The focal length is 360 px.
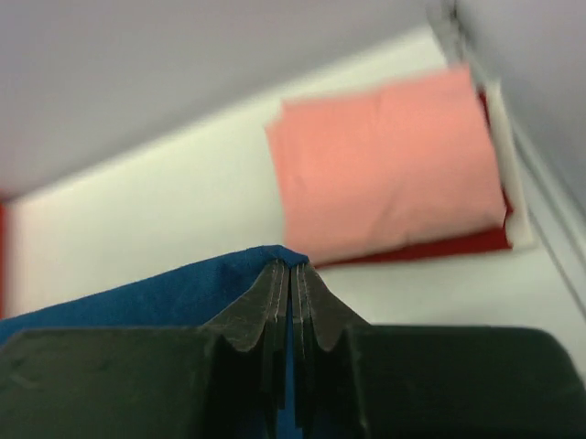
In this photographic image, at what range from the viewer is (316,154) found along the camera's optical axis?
45.5 centimetres

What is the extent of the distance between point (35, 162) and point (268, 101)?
0.440 metres

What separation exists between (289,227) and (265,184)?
0.469 feet

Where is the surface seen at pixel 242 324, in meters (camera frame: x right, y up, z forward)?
(-0.011, -0.024, 0.080)

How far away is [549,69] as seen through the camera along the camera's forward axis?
40.8 centimetres

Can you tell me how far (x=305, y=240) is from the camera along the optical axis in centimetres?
41.8

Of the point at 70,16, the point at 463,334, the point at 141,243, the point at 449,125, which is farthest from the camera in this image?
the point at 141,243

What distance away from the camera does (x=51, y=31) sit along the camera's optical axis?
0.447m

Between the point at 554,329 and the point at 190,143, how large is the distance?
58.0 cm

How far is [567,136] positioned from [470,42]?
22.5 cm

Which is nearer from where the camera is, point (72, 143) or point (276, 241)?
point (276, 241)

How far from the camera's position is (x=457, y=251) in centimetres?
39.6

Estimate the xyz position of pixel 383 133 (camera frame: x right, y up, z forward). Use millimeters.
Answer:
(109, 101, 427)

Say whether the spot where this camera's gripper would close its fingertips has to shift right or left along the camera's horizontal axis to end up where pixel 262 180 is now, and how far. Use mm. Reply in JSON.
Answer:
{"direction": "left", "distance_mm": 42}

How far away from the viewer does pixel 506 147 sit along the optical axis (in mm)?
419

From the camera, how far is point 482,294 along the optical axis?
0.414 meters

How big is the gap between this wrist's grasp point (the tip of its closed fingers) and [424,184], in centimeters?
28.3

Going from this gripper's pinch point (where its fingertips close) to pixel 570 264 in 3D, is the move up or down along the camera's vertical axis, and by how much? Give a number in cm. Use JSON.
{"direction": "down", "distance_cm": 3.4}

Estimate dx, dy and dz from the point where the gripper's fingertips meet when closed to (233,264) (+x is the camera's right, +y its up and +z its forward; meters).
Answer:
(-0.023, -0.002, 0.009)

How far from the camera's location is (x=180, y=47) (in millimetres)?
512

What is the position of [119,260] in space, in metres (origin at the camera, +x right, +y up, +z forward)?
(-0.285, -0.070, 0.595)

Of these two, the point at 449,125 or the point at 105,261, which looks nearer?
the point at 449,125

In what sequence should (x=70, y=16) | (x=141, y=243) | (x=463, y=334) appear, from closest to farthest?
(x=463, y=334)
(x=70, y=16)
(x=141, y=243)

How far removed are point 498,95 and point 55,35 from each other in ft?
1.852

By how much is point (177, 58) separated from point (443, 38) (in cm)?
41.1

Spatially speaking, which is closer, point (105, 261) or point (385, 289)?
point (385, 289)

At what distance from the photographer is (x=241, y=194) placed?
22.17 inches
